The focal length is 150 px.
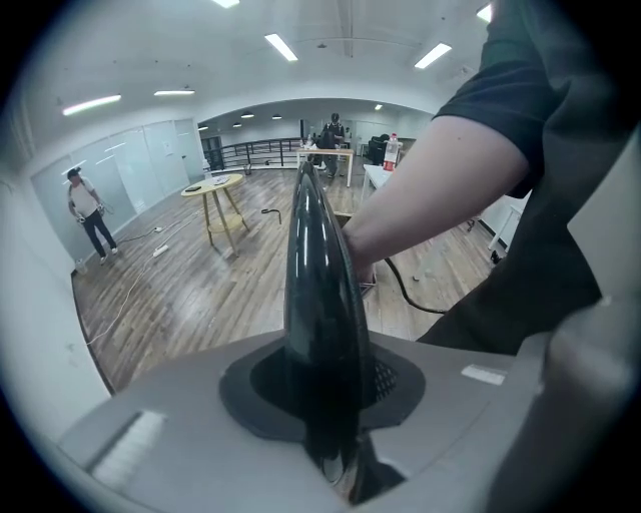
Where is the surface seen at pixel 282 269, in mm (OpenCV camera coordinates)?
(-307, 138, 1292)

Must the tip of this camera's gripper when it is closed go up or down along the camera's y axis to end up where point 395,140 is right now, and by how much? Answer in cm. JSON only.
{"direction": "up", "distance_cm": 79.7}

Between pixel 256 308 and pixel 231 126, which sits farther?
pixel 231 126

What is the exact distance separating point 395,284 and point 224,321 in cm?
132.7

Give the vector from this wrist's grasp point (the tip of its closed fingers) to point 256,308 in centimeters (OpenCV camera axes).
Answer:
(-44.5, 33.9, 89.1)

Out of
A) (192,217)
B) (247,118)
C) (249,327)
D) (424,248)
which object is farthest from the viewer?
(247,118)

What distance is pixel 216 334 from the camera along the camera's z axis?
2.716 ft

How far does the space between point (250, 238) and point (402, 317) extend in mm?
1627

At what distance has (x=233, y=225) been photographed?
132.2 centimetres

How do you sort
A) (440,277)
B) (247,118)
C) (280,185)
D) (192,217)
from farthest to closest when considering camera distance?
(247,118), (280,185), (192,217), (440,277)

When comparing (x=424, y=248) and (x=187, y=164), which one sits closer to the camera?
(x=424, y=248)

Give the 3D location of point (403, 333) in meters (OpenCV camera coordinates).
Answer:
(0.558, 0.527, 0.852)

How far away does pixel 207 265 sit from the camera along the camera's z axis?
129.5 cm

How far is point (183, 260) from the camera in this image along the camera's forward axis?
4.370ft

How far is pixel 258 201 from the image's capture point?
2404mm

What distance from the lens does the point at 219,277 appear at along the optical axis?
119.6 centimetres

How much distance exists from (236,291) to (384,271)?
4.086ft

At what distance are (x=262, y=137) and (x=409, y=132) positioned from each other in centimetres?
521.7

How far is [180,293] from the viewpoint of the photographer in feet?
3.387

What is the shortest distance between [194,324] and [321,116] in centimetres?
593.1

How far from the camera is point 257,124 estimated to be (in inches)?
157.57

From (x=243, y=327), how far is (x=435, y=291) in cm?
149.6

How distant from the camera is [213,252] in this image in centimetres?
143.0

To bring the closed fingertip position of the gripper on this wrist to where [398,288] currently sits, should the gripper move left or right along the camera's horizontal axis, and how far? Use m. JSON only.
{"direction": "right", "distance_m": 0.638}

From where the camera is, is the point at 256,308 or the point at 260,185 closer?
the point at 256,308

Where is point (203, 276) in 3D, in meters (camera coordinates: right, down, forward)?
(-1.051, 0.211, 1.192)

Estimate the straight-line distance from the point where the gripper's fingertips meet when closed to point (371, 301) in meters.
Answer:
1.061
